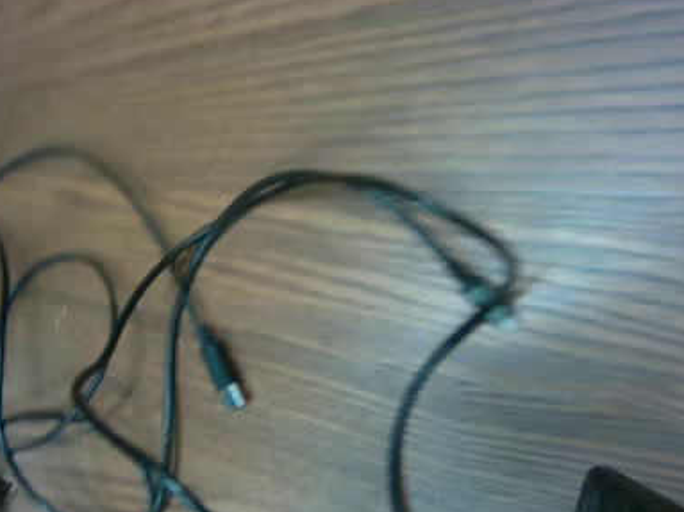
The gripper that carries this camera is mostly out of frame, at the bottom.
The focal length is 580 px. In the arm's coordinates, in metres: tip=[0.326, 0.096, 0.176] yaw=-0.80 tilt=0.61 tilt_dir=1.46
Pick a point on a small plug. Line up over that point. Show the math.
Small plug: pixel (218, 361)
Going straight down, the gripper lands at: (466, 367)
Gap right in the image ≈ -0.128 m
Gap up in the image ≈ -0.003 m
Image right, in the arm's axes = (cos(yaw), sin(yaw)) = (cos(-0.80), sin(-0.80)) = (0.697, -0.717)
Image up, in the arm's axes = (-sin(yaw), cos(yaw)) = (0.717, 0.697)
Move = gap right * image right + gap up * image up = -0.128 * (0.697, -0.717) + (-0.003) * (0.717, 0.697) = (-0.091, 0.090) m
New position = tip + move = (0.326, 0.096) + (-0.091, 0.090) = (0.235, 0.186) m
Distance to move = sqrt((-0.091)^2 + 0.090^2) = 0.128 m
Lined up before the move (within 0.02 m)? 0.128 >= 0.02, so no
